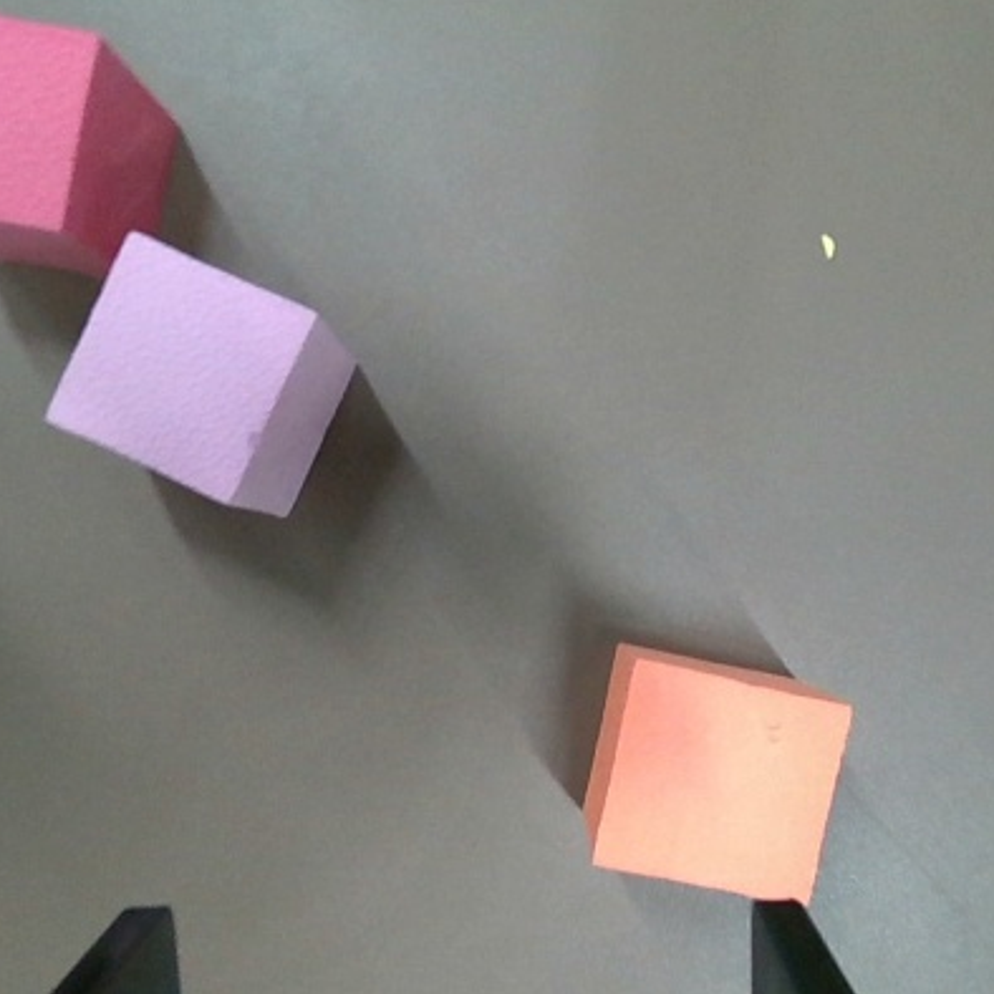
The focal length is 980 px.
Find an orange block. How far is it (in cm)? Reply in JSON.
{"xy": [717, 755], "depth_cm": 27.5}
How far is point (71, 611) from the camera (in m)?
0.337
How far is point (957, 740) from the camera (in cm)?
32.9
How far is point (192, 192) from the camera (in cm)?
33.9
